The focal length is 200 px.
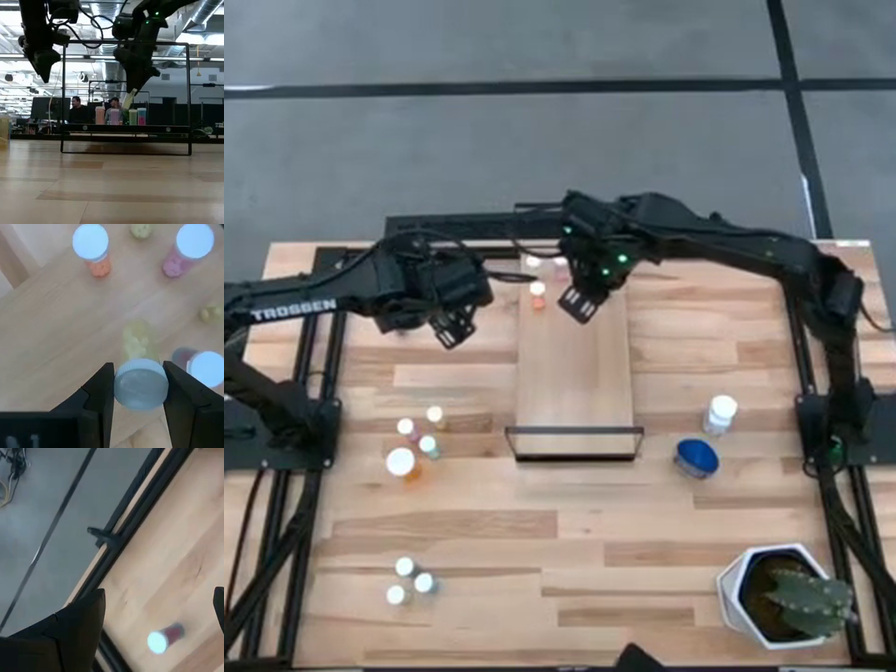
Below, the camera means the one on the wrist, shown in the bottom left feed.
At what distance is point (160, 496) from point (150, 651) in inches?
9.62

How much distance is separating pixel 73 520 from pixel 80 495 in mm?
227

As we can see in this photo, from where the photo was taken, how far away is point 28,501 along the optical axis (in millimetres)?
2370

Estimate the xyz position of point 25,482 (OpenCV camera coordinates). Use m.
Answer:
(-0.963, -0.885, 2.434)

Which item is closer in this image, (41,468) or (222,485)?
(222,485)

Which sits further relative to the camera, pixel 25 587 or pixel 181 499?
pixel 25 587

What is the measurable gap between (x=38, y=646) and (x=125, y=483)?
1.536m

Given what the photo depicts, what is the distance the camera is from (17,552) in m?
2.463

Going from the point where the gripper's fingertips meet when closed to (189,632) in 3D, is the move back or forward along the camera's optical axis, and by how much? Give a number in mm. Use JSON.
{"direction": "forward", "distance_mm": 161}

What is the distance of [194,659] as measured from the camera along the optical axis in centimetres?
26.2

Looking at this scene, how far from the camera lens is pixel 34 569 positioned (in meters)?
2.203

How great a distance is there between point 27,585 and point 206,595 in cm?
228.0

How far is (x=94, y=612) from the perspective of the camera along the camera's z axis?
0.091 m

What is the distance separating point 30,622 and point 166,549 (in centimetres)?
219.4

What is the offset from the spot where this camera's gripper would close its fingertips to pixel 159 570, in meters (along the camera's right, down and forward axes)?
(0.049, -0.003, 0.199)

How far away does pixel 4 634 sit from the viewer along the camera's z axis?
8.372 feet

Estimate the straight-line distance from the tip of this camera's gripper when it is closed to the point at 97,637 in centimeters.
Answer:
3.8

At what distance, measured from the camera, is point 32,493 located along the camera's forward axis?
2320mm

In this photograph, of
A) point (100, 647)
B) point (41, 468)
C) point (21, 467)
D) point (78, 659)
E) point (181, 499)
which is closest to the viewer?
point (78, 659)

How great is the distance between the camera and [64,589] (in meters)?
1.863

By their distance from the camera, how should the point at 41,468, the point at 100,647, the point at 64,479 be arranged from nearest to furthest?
1. the point at 100,647
2. the point at 64,479
3. the point at 41,468

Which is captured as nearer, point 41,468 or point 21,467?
point 41,468

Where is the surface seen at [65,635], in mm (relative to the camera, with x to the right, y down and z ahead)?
(-15, 24, 67)

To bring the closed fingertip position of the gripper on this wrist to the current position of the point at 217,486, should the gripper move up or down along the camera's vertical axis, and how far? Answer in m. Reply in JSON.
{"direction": "up", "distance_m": 0.121}

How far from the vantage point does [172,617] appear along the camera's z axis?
28.7 centimetres

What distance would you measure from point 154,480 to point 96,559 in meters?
0.170

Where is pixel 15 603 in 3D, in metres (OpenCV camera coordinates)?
(-1.076, 0.495, 2.426)
